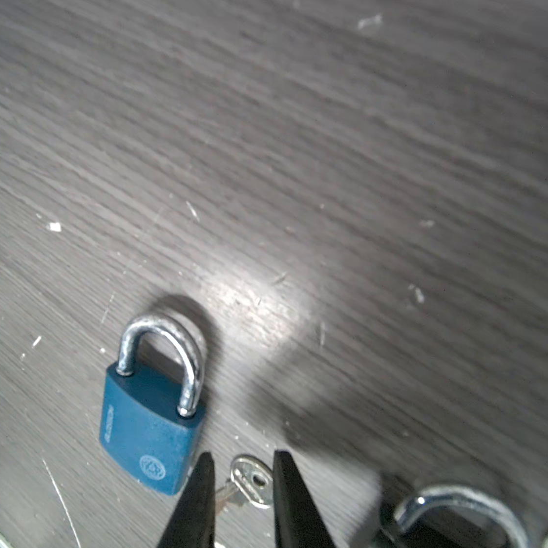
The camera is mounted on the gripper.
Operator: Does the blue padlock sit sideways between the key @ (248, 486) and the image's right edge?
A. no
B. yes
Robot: A
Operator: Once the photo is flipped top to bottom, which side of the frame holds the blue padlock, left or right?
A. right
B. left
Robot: B
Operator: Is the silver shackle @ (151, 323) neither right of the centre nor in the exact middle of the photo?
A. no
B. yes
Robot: B
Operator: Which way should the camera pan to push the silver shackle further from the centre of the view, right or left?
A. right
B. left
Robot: A
